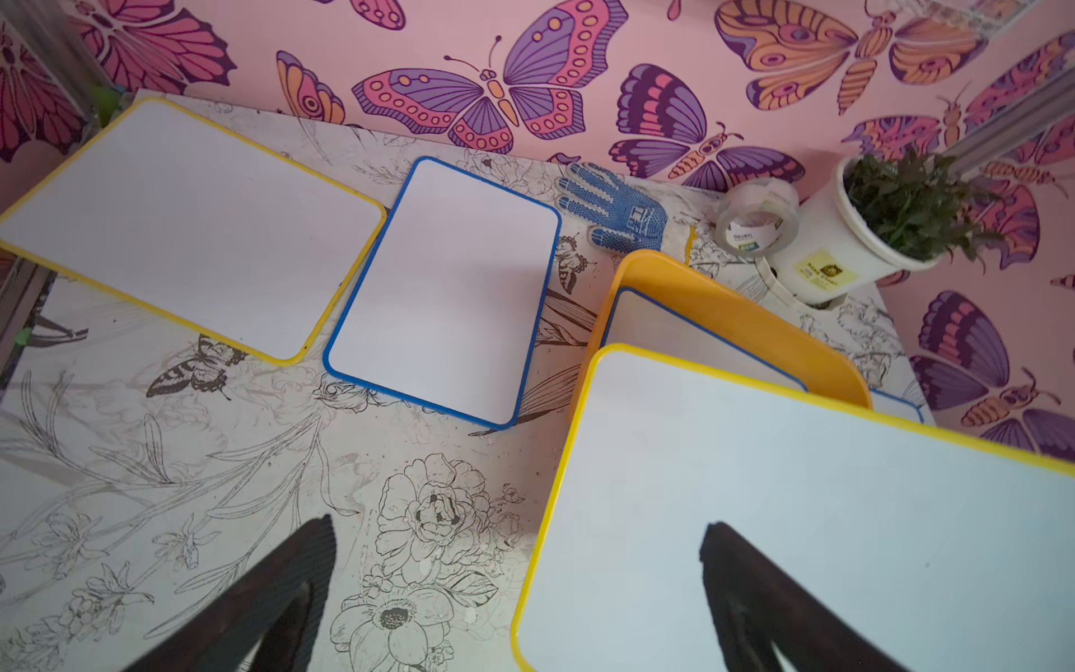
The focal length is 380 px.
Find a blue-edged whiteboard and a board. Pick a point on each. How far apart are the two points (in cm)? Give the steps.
Blue-edged whiteboard: pixel (434, 334), depth ≈ 42.3 cm
Board: pixel (177, 215), depth ≈ 39.6 cm
Offset across the image ≈ 29.0 cm
Depth offset = 42.3 − 39.6 = 2.7 cm
Distance = √(offset across the image² + depth offset²) = √(29.0² + 2.7²) = 29.1 cm
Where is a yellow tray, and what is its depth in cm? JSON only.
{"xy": [725, 313], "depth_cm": 48.2}
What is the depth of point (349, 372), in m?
0.38
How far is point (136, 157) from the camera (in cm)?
40.6
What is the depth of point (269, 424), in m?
0.35
